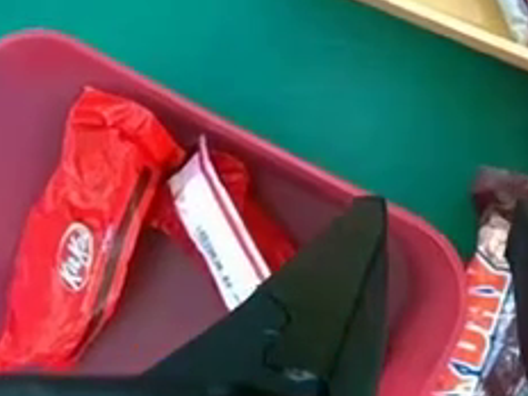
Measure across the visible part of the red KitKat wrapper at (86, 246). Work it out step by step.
Actual size ≈ 3.1 cm
Edge pixels: (28, 223), (127, 262)
Size in pixels = √((127 - 28)² + (262 - 223)²) = 106 px
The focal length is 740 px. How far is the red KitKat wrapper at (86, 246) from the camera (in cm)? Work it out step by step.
Distance = focal length × actual size / size in pixels = 740 × 3.1 / 106 = 21.6 cm
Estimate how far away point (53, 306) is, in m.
0.210
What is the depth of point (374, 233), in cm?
9.0
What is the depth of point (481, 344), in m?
0.195
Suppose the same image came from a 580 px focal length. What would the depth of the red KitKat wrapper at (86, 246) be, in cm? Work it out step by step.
Distance = focal length × actual size / size in pixels = 580 × 3.1 / 106 = 17.0 cm
